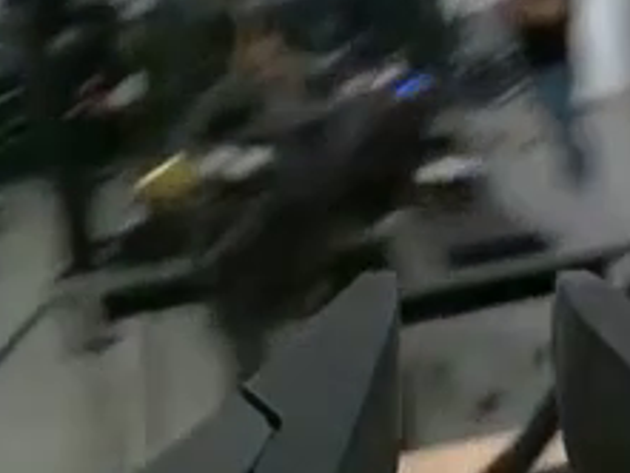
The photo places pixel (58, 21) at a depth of 123 cm.
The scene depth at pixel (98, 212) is 127 cm.
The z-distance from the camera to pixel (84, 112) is 126 cm.
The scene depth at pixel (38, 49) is 120 cm.
